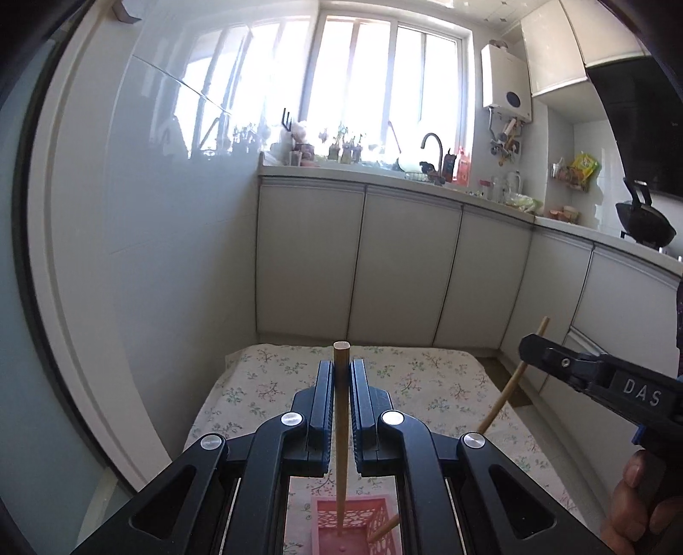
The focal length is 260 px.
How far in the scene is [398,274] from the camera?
3.397 ft

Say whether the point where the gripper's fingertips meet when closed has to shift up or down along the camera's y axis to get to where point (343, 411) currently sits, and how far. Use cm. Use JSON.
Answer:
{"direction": "down", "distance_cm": 2.0}

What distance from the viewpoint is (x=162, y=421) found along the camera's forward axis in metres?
0.393

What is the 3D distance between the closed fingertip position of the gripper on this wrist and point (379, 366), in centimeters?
47.5

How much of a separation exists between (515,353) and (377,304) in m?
0.729

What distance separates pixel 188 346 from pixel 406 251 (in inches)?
32.52

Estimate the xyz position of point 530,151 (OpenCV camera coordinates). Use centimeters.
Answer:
(120.2, -95.5, 116.7)

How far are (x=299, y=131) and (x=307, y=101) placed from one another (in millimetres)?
309

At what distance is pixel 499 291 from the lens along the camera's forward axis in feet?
3.519

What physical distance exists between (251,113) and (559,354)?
92.3 centimetres

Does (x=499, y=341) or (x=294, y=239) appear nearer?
(x=294, y=239)

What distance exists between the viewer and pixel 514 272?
103.9 cm

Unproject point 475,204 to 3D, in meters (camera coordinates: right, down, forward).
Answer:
(0.537, -0.388, 0.921)

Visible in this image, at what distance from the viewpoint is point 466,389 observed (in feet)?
1.718

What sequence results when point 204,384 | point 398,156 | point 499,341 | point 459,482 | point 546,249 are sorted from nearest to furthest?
point 459,482, point 204,384, point 546,249, point 499,341, point 398,156

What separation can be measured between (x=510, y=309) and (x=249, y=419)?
1222mm

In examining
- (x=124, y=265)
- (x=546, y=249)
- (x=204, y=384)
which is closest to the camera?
(x=124, y=265)

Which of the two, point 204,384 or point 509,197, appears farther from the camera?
point 509,197

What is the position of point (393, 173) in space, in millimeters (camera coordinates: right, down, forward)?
(285, -710, 1347)

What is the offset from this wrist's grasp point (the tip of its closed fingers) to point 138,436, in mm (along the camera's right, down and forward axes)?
(-209, 105, 50)

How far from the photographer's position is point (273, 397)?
1.499 ft

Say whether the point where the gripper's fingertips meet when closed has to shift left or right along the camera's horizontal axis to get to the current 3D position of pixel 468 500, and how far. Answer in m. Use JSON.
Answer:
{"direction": "right", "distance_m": 0.035}

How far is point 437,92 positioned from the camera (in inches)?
50.92

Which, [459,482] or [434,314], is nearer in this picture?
[459,482]

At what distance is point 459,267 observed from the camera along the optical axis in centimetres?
102.9

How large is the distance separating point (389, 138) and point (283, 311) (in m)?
1.237

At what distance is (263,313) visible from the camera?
3.587ft
